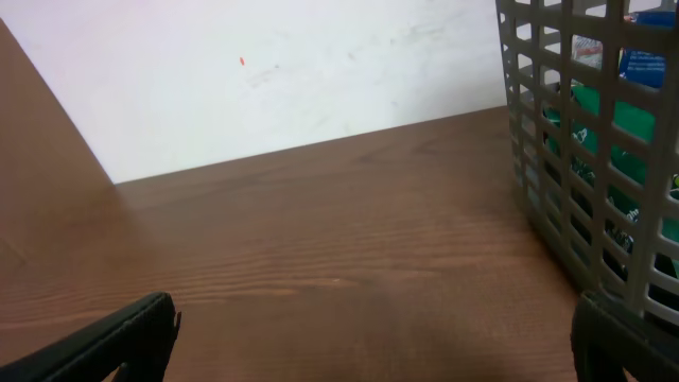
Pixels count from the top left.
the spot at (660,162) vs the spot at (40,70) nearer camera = spot at (660,162)
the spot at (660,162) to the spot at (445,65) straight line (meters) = 0.45
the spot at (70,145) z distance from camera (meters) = 0.62
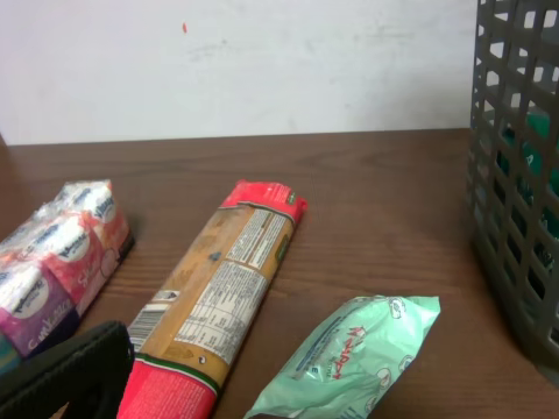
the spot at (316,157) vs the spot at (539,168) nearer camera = spot at (539,168)
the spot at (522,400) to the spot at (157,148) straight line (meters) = 0.57
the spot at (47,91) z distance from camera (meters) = 0.62
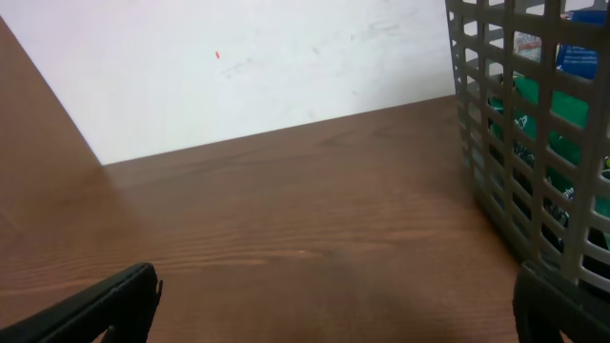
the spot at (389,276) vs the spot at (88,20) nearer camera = spot at (389,276)
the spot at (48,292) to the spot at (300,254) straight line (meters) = 0.33
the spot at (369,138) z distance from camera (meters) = 0.52
